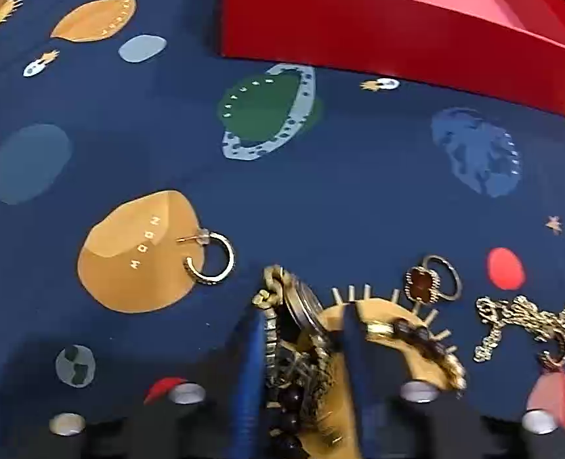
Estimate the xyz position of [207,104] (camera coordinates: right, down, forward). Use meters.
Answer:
(-0.034, -0.056, 0.173)

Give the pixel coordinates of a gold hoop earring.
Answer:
[212, 259]

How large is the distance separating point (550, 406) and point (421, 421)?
105 millimetres

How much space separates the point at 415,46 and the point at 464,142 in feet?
0.18

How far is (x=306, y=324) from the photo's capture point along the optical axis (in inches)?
4.90

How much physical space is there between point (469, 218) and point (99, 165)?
6.19 inches

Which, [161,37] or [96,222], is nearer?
[96,222]

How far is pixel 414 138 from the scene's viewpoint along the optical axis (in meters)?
0.18

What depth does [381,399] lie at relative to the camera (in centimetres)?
7.8

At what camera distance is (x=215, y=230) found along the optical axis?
0.474ft

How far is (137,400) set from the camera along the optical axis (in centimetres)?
11.3

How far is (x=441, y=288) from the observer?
0.15m

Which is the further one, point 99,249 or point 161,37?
point 161,37

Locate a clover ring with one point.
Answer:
(432,284)

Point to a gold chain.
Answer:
[274, 303]

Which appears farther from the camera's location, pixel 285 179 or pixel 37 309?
pixel 285 179

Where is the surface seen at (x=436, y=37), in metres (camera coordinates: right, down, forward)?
(0.074, -0.093, 0.170)

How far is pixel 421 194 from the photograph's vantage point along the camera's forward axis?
164 mm

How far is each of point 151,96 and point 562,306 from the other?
8.32 inches

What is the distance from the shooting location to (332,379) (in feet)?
0.40

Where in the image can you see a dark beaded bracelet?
(294, 415)

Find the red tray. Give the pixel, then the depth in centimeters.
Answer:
[405,42], 17.5 centimeters

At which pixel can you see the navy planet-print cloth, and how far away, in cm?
[367, 193], 16.1 cm
